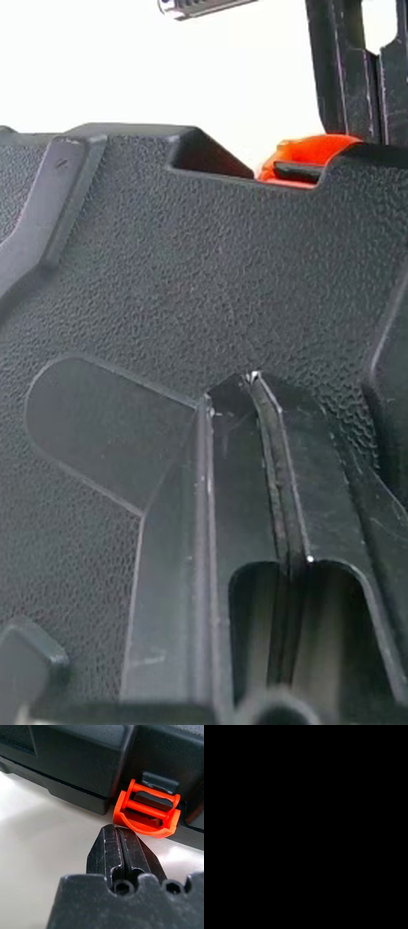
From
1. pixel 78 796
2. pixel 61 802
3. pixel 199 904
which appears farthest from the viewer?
pixel 61 802

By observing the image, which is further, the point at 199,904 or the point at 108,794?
the point at 108,794

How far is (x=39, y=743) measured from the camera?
0.216ft

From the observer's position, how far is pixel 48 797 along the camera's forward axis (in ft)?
0.40

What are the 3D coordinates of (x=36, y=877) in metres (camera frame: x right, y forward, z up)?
(-0.040, 0.102, -0.030)

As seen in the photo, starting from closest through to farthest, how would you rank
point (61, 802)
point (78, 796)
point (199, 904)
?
1. point (199, 904)
2. point (78, 796)
3. point (61, 802)

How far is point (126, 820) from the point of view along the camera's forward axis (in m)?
0.08

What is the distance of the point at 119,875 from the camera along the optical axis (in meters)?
0.06

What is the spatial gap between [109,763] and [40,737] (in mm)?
28

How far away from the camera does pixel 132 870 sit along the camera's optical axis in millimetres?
61

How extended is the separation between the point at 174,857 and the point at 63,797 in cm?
8.0

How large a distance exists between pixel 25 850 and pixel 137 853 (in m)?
0.07

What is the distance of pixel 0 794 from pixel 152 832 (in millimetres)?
110

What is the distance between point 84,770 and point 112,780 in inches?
0.48

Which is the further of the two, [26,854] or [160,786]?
[26,854]

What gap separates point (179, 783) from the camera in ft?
0.24

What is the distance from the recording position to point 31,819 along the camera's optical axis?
4.56 inches

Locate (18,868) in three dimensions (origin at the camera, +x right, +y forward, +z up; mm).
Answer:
(-51, 103, -25)

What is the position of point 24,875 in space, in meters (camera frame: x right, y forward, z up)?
(-0.047, 0.102, -0.029)

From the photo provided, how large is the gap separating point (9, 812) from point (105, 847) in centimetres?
8.2

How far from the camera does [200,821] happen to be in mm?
73

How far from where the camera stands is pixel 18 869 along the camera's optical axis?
4.05 inches
